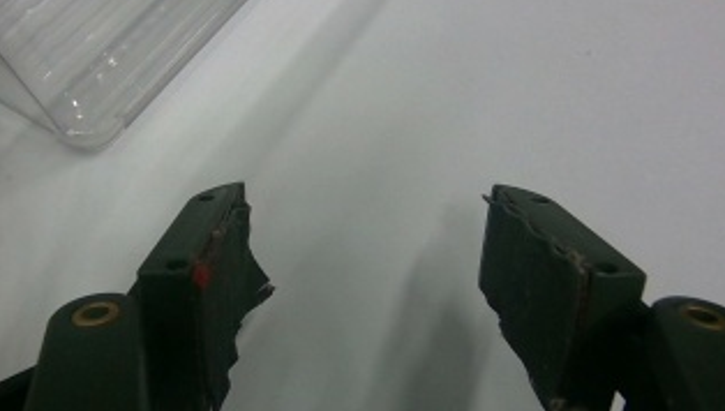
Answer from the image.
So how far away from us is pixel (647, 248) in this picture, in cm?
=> 12.7 cm.
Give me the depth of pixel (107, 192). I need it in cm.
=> 12.7 cm.
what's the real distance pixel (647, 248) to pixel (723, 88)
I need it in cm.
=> 6.0 cm.
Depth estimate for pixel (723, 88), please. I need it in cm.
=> 15.1 cm.
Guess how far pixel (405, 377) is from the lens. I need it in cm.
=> 11.0 cm.
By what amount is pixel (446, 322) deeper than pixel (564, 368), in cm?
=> 4.0 cm.
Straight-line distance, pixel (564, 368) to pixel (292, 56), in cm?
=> 11.4 cm.
